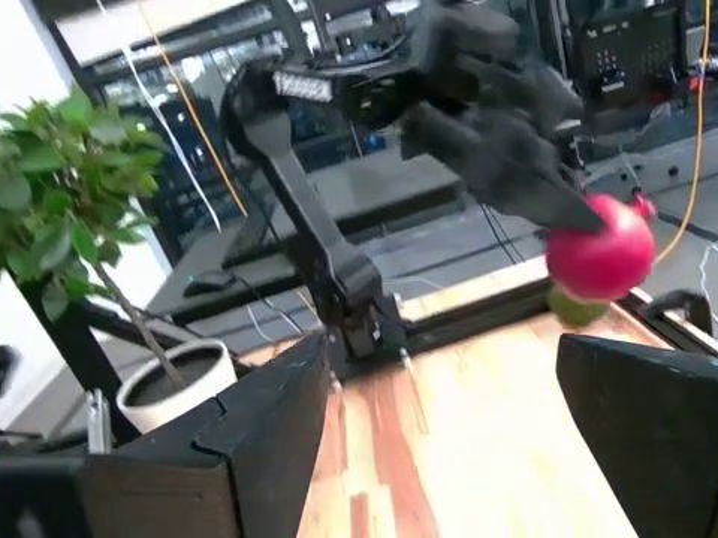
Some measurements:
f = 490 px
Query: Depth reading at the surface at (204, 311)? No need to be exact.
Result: 106 centimeters.
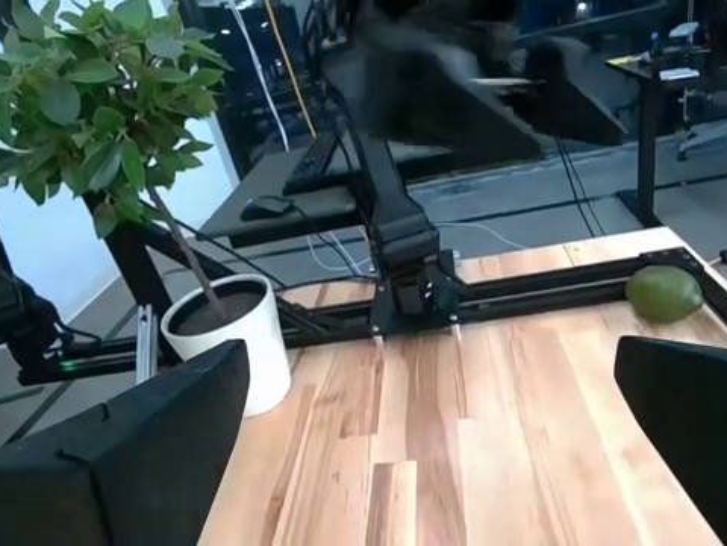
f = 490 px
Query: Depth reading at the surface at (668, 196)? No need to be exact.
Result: 277 centimeters.
